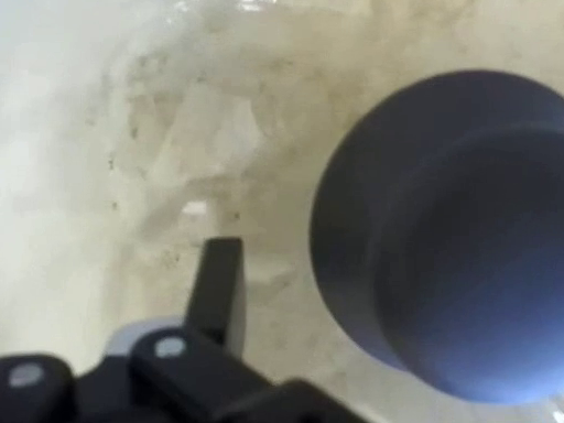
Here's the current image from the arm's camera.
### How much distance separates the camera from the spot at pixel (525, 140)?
~14 cm

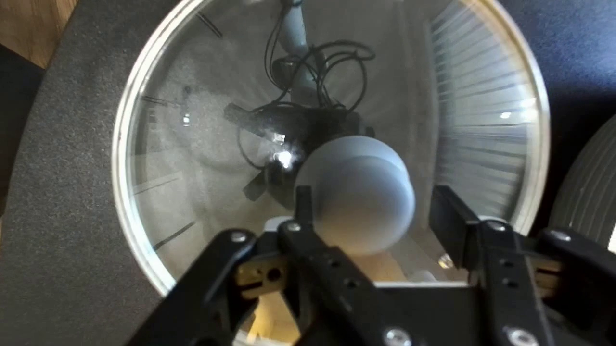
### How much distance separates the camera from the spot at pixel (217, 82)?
~24 cm

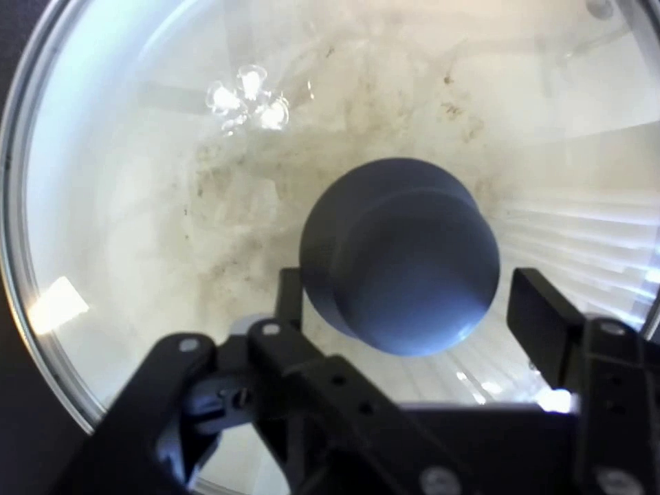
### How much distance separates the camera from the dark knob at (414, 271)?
~15 cm

